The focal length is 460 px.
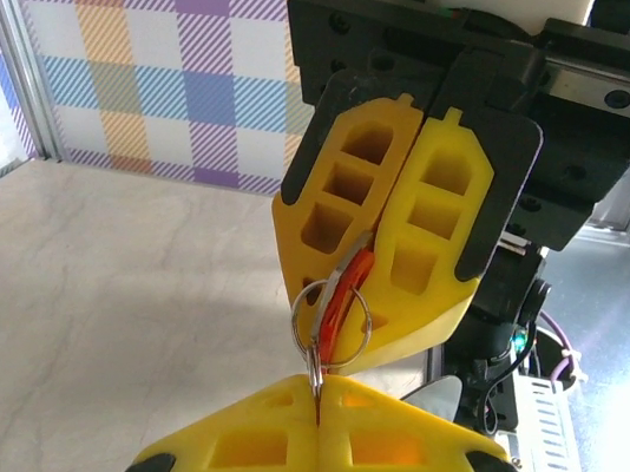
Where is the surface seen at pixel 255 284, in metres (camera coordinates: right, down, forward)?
(-0.075, 0.061, 0.583)

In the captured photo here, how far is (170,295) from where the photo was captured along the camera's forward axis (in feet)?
1.84

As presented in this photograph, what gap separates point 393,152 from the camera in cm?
10.8

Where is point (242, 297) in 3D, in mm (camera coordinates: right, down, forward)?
(-88, 75, 562)

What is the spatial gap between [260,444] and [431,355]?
1.501 ft

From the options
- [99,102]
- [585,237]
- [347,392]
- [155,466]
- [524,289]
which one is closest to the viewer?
[155,466]

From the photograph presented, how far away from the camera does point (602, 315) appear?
560mm

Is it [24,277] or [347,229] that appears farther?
[24,277]

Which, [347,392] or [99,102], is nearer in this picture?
[347,392]

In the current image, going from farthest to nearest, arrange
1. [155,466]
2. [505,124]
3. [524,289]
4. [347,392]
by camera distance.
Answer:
[524,289] > [505,124] > [347,392] > [155,466]

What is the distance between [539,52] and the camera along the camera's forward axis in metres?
0.11

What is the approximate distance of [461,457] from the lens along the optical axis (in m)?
0.06

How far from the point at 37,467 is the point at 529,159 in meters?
0.45

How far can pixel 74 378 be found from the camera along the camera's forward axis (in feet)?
1.51

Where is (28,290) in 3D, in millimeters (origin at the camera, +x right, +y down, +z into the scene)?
(-346, 66, 556)

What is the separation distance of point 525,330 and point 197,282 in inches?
15.47

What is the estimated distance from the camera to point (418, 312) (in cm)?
10.1

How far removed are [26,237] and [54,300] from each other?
0.15 m

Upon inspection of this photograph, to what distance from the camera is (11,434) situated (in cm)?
40.9

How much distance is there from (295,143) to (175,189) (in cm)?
21.4

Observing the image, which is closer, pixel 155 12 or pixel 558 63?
pixel 558 63

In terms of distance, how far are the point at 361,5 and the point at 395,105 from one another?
0.03 metres

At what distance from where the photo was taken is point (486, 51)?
0.11 meters
